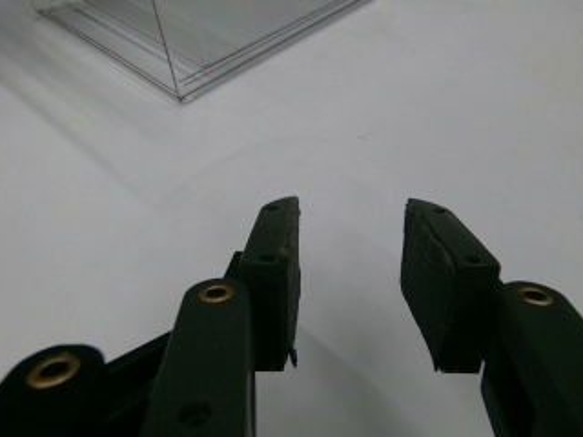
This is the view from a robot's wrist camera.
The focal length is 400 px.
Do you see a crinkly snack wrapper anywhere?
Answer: No.
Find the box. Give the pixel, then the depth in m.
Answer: (x=199, y=35), 0.266 metres
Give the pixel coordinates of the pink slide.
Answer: Can't see any pink slide.
